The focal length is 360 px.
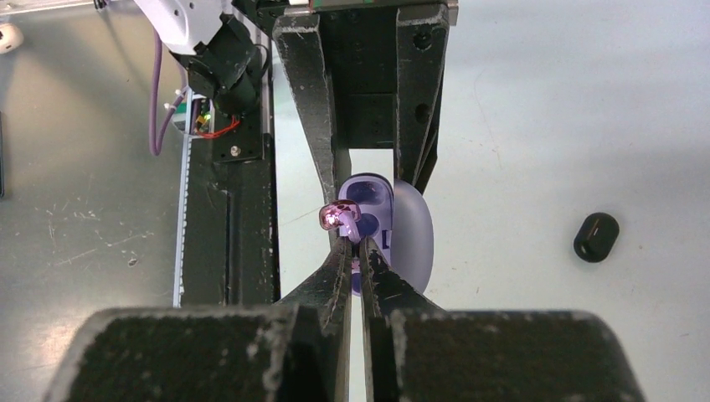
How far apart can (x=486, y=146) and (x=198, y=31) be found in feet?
1.265

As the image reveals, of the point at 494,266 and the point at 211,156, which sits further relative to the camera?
the point at 211,156

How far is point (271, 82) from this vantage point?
562 mm

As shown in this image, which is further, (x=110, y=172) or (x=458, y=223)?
(x=110, y=172)

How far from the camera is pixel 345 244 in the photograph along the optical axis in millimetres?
131

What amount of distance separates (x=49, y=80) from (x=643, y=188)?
0.908 metres

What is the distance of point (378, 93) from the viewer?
194mm

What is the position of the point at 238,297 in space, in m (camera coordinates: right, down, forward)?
(-0.150, 0.119, 0.450)

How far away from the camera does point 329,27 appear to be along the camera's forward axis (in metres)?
0.163

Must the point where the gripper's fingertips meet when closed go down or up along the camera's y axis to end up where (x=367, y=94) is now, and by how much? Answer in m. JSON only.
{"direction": "up", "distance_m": 0.075}

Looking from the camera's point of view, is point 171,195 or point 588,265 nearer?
point 588,265

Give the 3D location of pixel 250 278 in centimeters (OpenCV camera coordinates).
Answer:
(-13.6, 9.6, 45.7)

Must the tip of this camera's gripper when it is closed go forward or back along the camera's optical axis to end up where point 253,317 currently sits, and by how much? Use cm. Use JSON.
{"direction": "back", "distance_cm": 11.6}

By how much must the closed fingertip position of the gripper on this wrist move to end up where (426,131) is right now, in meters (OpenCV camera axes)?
(0.034, -0.052, 0.027)

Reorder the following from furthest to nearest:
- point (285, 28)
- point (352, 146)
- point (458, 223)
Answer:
point (458, 223), point (352, 146), point (285, 28)

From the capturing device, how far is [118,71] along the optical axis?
585 millimetres

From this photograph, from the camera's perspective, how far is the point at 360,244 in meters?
0.134

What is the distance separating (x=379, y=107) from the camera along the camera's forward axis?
0.662 feet

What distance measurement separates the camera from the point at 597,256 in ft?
1.396

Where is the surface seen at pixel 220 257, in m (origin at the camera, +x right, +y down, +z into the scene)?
(-0.178, 0.071, 0.466)

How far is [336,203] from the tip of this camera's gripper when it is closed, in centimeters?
1.9

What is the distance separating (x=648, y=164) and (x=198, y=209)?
24.12 inches

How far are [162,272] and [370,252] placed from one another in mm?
439

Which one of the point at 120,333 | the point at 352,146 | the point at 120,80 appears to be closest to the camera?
the point at 120,333

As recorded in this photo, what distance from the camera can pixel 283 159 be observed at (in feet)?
1.688

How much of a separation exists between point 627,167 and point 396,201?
46.9 centimetres

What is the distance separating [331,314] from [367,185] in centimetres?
10.7
